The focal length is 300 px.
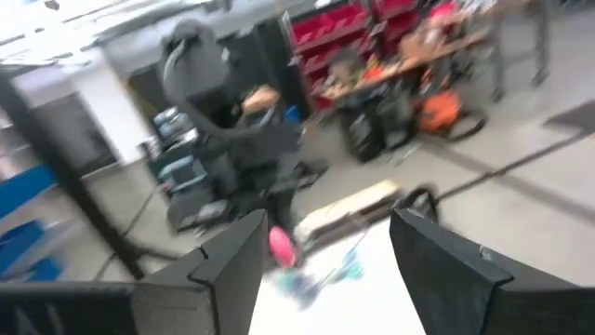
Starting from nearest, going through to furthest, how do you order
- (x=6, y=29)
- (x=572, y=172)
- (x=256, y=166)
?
(x=256, y=166) → (x=572, y=172) → (x=6, y=29)

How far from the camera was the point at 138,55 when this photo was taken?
476.5cm

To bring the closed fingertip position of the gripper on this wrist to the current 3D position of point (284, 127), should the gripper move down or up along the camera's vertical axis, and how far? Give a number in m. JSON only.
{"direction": "up", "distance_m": 0.059}

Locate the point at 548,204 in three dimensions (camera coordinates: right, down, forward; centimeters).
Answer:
(150.7, 21.1, 179.2)

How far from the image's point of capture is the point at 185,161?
8.768 feet

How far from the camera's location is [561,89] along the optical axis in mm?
3030

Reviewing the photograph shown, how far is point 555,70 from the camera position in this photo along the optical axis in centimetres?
347.3

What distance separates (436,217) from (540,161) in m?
1.99

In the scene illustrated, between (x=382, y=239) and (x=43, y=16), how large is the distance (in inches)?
197.18

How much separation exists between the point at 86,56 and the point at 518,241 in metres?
5.87

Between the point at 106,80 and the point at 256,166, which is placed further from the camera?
the point at 106,80

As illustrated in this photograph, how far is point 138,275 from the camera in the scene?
2.424 ft

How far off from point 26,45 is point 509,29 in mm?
6713

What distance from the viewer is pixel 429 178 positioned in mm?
2497

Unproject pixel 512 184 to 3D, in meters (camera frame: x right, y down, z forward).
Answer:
(1.486, 0.106, 2.061)

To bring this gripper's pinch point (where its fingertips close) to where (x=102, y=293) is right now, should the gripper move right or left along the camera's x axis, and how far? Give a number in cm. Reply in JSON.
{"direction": "left", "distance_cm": 3.3}

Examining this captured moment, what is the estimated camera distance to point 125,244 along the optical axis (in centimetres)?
70.8

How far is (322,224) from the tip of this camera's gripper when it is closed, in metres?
0.80

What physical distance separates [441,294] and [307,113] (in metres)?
4.97

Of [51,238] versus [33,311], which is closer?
[33,311]

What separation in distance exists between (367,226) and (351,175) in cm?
224.2

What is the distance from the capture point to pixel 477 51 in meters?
3.60

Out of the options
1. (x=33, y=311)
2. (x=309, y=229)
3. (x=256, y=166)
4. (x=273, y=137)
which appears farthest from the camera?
(x=309, y=229)

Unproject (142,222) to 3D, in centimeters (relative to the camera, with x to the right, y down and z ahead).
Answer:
(-195.2, 66.9, 373.3)

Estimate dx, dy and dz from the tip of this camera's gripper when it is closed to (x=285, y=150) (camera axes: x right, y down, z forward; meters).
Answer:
(-0.023, -0.037, 0.178)

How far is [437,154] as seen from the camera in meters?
2.81
